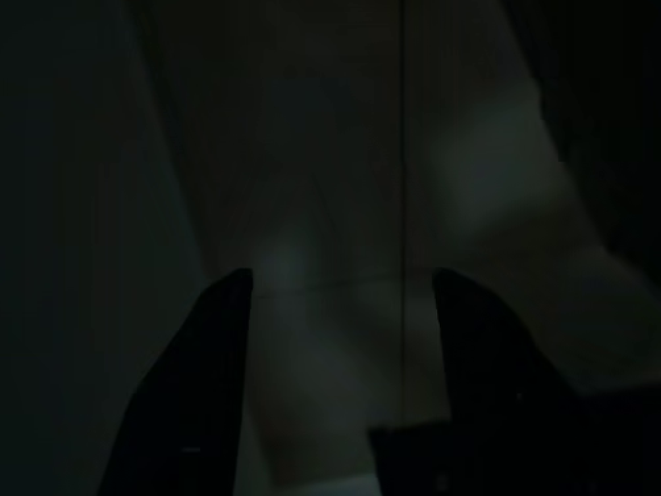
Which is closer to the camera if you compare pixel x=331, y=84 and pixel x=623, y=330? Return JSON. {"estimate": "pixel x=331, y=84"}
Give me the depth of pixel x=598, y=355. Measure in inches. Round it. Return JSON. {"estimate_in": 35}
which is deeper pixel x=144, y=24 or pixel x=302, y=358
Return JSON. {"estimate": "pixel x=302, y=358"}
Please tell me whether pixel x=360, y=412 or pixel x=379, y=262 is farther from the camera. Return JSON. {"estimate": "pixel x=360, y=412"}
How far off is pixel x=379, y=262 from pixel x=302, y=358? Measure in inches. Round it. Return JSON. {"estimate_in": 8}
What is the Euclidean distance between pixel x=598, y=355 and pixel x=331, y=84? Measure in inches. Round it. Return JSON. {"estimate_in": 26}
